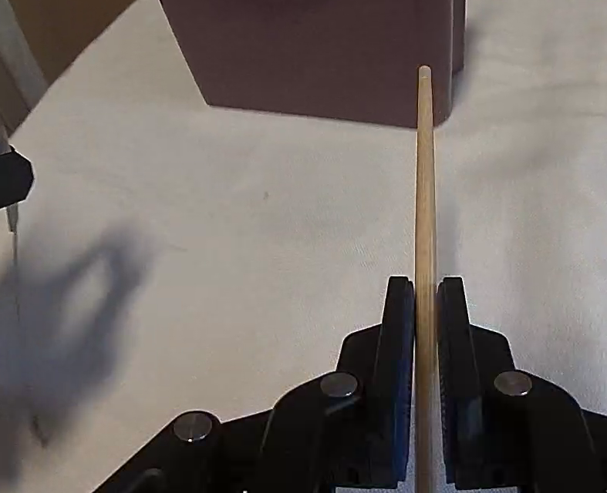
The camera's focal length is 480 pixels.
Question: From the viewpoint of this shot, is point column 399, row 241 under 11 cm away?
Answer: No

Question: From the viewpoint of this shot, is point column 584, row 239 under 9.8 cm away?
Answer: No

Question: From the viewpoint of this shot, is point column 402, row 225 under 50 cm away?
Answer: Yes

Question: From the viewpoint of this shot, is point column 606, row 243 under 30 cm away?
Answer: Yes

